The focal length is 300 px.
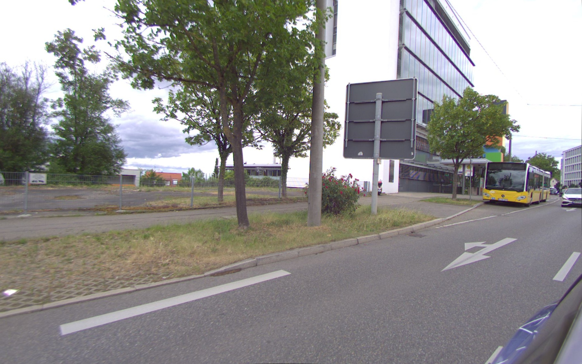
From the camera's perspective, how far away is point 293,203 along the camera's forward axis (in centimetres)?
1479

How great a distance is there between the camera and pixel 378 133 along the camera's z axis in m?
11.7

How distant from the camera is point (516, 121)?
65.0ft

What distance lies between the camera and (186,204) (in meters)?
13.8

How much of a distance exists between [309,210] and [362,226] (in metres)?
1.68

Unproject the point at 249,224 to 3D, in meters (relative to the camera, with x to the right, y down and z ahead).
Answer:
(-0.96, 1.11, 7.61)

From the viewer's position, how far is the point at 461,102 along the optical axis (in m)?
20.3

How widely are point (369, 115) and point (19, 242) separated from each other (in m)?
11.3

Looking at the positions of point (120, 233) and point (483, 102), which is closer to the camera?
point (120, 233)

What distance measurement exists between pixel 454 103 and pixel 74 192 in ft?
87.6

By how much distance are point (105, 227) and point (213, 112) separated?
5946 millimetres

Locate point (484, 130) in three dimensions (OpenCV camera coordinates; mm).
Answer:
(12901, -3014, 19684)

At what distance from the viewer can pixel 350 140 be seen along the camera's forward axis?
12.4 m

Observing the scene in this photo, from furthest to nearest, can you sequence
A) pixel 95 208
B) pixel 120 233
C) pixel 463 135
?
pixel 463 135
pixel 95 208
pixel 120 233

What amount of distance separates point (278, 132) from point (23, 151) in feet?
78.0

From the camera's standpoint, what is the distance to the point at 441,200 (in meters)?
20.1

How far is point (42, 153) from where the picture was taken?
2757cm

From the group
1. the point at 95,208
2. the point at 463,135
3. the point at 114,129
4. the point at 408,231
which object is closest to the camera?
the point at 408,231

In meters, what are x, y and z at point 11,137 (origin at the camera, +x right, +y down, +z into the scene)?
(-22.20, -3.20, 24.22)

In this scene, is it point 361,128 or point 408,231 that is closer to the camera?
point 408,231

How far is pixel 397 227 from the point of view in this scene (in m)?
8.67

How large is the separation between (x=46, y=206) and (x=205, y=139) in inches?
299

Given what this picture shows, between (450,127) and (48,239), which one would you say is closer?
(48,239)
